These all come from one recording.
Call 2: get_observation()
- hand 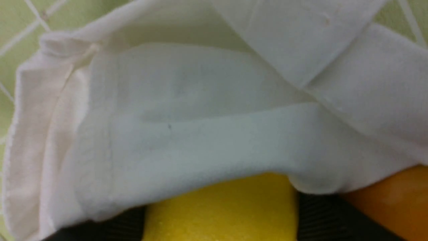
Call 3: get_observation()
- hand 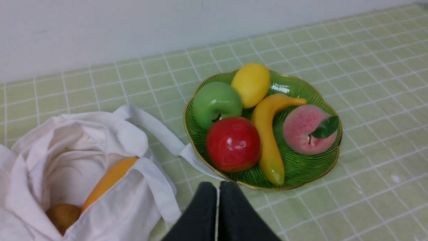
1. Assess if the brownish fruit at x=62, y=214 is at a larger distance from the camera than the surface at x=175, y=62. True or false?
false
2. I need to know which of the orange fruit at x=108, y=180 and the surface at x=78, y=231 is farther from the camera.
the orange fruit at x=108, y=180
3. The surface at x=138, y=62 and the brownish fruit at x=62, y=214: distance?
337 mm
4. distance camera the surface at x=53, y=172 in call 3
431 mm
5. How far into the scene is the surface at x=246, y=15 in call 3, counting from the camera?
664 mm
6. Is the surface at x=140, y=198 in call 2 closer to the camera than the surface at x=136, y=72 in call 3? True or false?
true
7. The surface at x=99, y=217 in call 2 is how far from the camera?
83 mm
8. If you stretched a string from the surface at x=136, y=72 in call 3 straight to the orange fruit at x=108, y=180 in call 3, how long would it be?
280 mm
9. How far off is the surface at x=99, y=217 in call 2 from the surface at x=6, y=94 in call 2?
121 mm
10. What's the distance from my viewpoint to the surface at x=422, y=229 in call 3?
447 mm
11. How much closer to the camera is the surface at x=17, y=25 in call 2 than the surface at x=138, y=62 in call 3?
473 mm
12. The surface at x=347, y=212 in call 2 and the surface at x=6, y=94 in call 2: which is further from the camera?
the surface at x=6, y=94 in call 2
